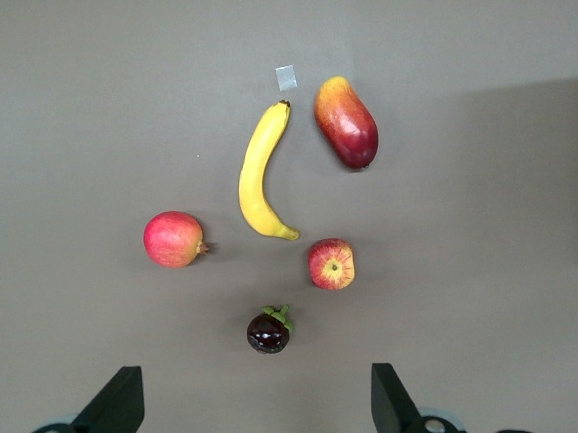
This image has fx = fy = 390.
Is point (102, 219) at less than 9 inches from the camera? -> No.
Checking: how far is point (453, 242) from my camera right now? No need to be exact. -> ~22 inches.
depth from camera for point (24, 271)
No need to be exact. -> ~23 inches.
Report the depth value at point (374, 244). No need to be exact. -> ~22 inches.
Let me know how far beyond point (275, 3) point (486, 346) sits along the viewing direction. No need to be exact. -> ~3 inches.
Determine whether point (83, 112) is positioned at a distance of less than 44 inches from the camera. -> Yes.
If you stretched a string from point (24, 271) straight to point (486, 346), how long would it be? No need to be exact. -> ~28 inches.
